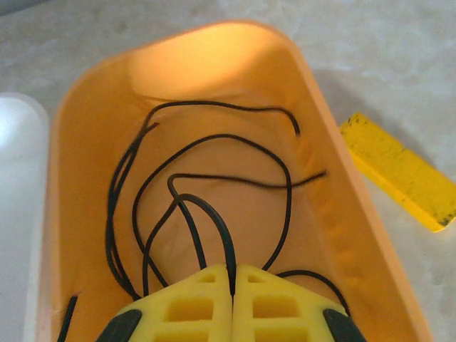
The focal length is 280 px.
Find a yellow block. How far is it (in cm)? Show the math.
Pixel: (425, 192)
Opposite edges: (383, 189), (413, 153)
Span in pixels = √((413 - 383)² + (189 - 153)²) = 47 px
True span ≈ 3.1 cm
Distance from the camera = focal length · true span / span in pixels = 280 · 3.1 / 47 = 18.5 cm
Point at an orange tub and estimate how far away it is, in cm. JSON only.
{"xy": [239, 63], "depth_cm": 20.7}
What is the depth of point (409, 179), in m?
0.180
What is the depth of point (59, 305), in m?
0.137
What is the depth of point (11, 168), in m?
0.249
